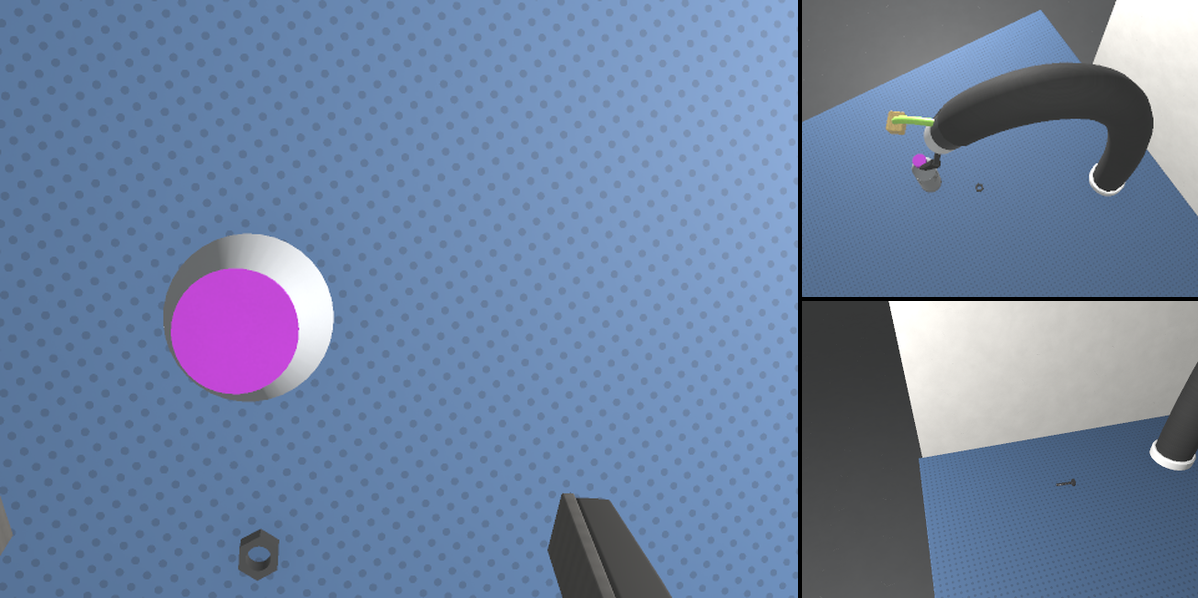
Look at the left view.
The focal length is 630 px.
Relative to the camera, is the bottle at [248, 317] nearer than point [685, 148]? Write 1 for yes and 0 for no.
1

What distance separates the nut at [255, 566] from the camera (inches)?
12 in

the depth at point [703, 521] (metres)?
0.36 m

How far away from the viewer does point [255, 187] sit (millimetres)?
308 mm

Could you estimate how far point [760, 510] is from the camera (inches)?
14 in

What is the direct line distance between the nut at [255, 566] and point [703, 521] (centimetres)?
24 cm

